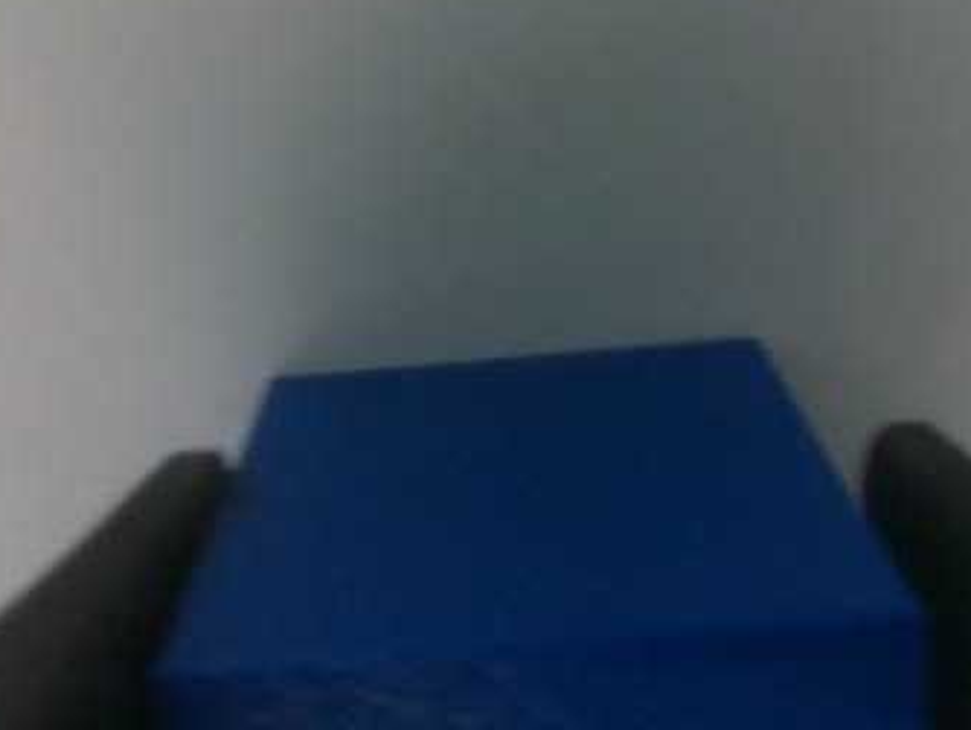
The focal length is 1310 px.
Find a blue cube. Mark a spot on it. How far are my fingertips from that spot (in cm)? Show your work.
Where the fingertips would meet: pixel (573, 529), depth ≈ 11.9 cm
Blue cube: pixel (548, 539), depth ≈ 10.2 cm
Ahead = object depth - fingertip depth = 10.2 - 11.9 = -1.7 cm
Right of the fingertips ≈ -0.2 cm
Down from the fingertips ≈ -0.3 cm
Distance = √(ahead² + right² + down²) = √((-1.7)² + (-0.2)² + (-0.3)²) = 1.7 cm
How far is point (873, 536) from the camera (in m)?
0.10
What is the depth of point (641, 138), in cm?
12.9
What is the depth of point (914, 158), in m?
0.13
